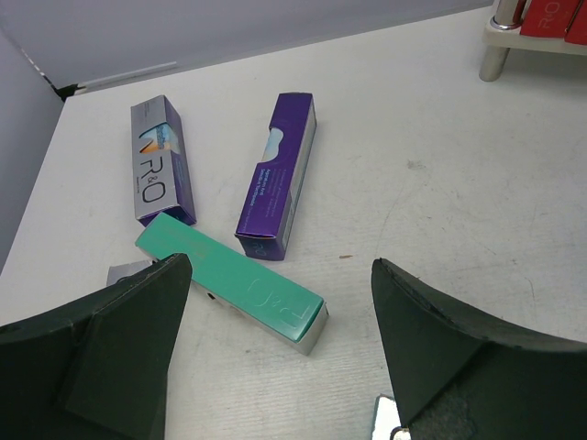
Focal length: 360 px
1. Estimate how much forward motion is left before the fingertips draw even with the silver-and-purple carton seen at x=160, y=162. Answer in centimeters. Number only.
22.1
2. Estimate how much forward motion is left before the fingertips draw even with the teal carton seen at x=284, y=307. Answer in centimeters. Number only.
4.4
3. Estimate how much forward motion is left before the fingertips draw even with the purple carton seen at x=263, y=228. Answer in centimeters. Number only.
11.8
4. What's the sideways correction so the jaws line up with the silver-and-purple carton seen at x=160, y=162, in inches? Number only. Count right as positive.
-5.7
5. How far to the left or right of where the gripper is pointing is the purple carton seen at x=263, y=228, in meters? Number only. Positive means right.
-0.021
